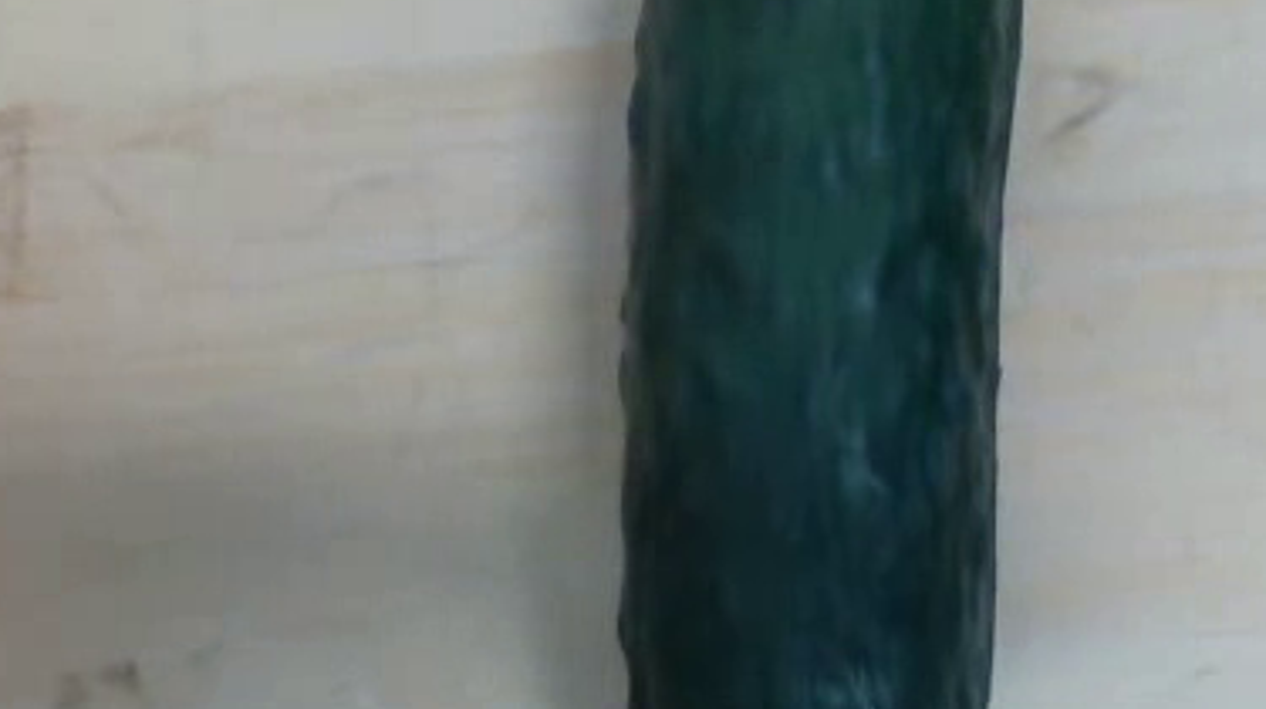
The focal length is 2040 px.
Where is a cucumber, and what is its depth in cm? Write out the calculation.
Location: (825, 42)
Endpoints: (624, 498), (995, 513)
Apparent size = √((995 - 624)² + (513 - 498)²) = 371 px
True size ≈ 3.5 cm
Distance = focal length · true size / apparent size = 2040 · 3.5 / 371 = 19.2 cm
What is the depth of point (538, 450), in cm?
23.2
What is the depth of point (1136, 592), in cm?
22.1
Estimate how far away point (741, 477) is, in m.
0.18
